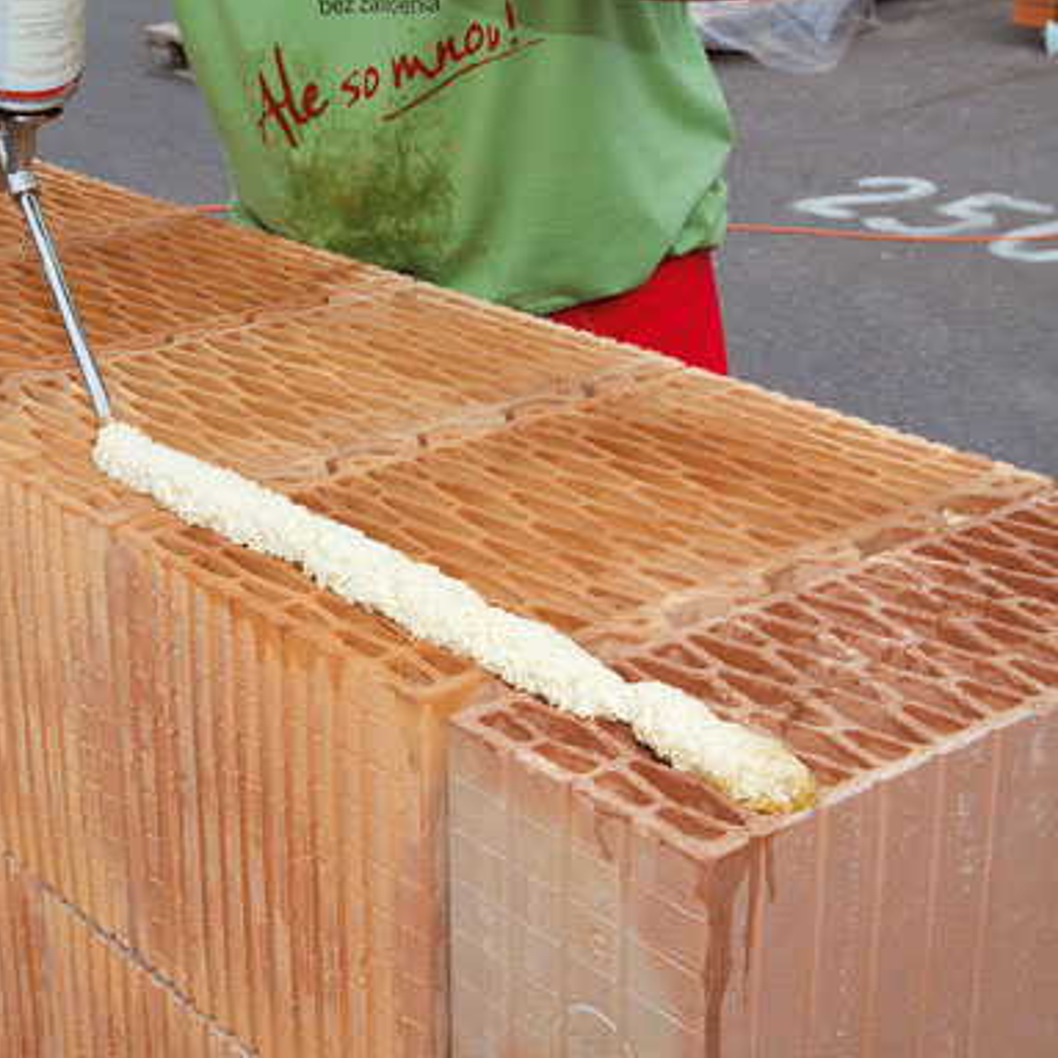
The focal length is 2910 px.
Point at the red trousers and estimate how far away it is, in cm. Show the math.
Position in the image: (664, 313)
Endpoints: (556, 313), (722, 319)
Span in pixels = sqrt((722 - 556)^2 + (319 - 313)^2) = 166 px
True span: about 12.3 cm
Distance = focal length * true span / span in pixels = 2910 * 12.3 / 166 = 215.6 cm
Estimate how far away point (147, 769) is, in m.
1.581
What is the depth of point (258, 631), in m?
1.499
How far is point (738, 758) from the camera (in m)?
1.366
